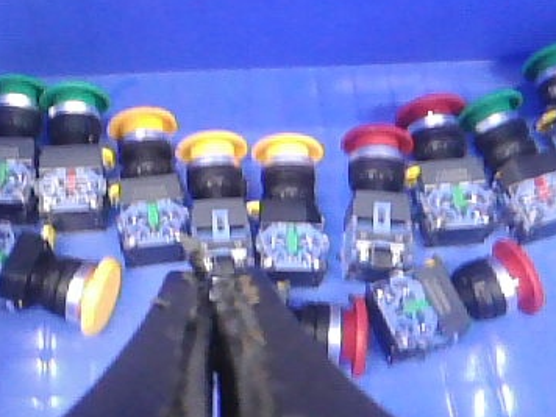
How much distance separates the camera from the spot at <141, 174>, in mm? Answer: Estimated at 392 millimeters.
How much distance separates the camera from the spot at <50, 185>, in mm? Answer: Estimated at 382 millimeters.
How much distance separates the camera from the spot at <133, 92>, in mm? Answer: Estimated at 444 millimeters.
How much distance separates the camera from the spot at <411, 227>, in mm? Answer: Estimated at 411 millimeters.
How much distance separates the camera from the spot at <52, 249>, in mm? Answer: Estimated at 374 millimeters.
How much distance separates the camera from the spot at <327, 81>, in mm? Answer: Estimated at 459 millimeters.
